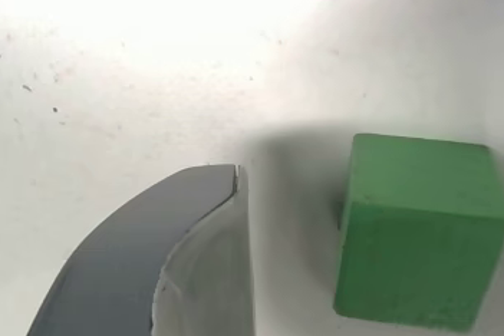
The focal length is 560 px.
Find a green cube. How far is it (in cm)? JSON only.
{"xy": [420, 231], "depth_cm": 13.2}
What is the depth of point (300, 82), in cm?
16.5
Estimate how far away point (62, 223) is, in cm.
21.6
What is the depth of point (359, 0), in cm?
14.9
